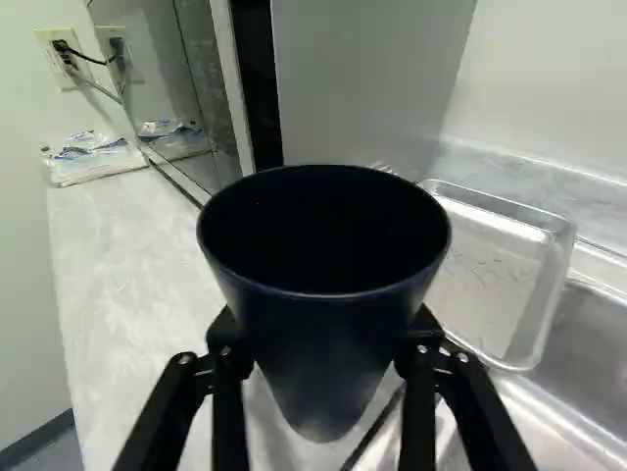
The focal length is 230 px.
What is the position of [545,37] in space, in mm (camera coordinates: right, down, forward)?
(306, -290, 298)

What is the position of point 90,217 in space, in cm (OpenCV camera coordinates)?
(-36.2, -4.7, 35.1)

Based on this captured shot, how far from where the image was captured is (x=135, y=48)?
0.843ft

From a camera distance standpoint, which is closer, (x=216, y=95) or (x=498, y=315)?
(x=216, y=95)

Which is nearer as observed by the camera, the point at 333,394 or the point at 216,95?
the point at 333,394

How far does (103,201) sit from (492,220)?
0.639 meters

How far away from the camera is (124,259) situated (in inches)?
11.07

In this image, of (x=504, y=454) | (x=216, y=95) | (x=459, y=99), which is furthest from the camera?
(x=459, y=99)

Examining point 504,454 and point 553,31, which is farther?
point 553,31

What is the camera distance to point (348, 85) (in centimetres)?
19.5

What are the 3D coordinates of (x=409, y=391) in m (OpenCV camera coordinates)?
(0.037, 0.062, 0.100)

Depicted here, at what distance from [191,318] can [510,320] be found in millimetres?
302

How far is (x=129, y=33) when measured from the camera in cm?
25.0

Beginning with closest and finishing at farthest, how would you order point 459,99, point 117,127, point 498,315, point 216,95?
point 216,95, point 498,315, point 459,99, point 117,127

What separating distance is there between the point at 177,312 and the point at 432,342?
226 mm

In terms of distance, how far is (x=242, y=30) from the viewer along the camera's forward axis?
0.134 metres

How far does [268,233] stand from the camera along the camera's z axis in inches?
4.72

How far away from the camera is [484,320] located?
0.705 feet

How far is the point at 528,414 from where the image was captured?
1.039 ft

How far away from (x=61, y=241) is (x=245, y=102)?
1.169 ft

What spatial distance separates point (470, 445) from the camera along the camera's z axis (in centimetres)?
9.4

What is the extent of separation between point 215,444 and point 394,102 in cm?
30.6
